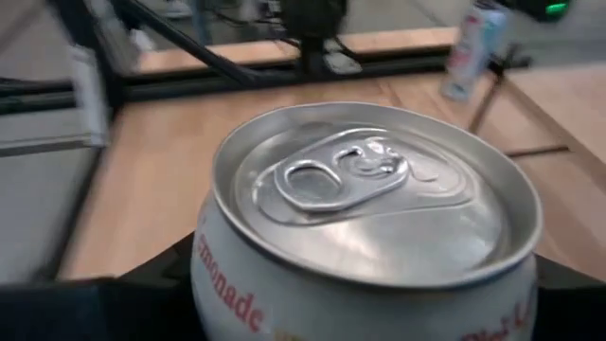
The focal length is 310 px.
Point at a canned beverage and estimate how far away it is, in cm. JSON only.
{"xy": [483, 26], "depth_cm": 44.7}
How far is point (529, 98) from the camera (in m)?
0.309
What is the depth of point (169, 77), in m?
0.575
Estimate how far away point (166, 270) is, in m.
0.063
